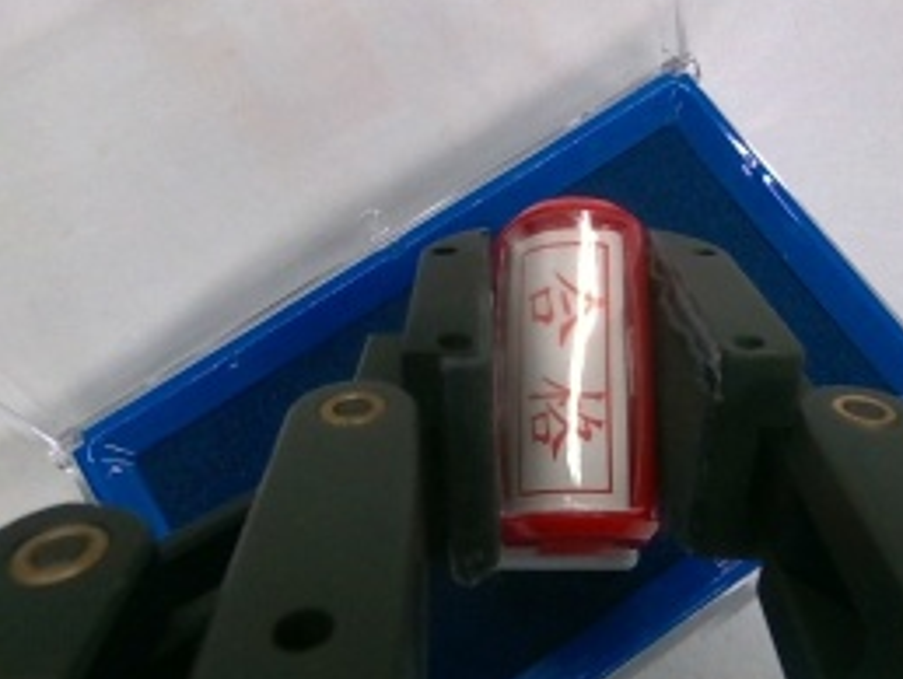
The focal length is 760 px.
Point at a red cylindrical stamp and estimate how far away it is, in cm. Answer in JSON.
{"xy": [579, 516], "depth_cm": 9.7}
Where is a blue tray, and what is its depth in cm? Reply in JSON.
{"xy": [173, 456], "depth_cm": 13.3}
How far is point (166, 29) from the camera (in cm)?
17.3
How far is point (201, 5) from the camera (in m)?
0.175
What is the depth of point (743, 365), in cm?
8.1
